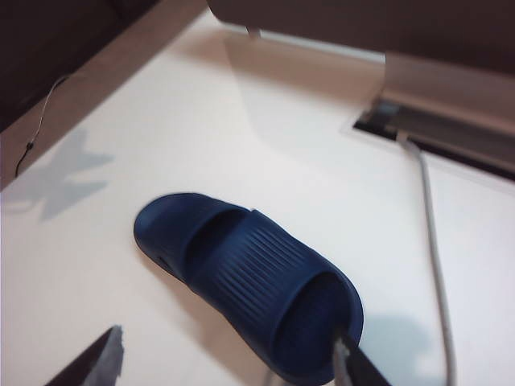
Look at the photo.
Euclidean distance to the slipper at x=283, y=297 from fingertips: 231 millimeters
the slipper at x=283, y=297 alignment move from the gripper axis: 24 millimeters to the right, 163 millimeters down
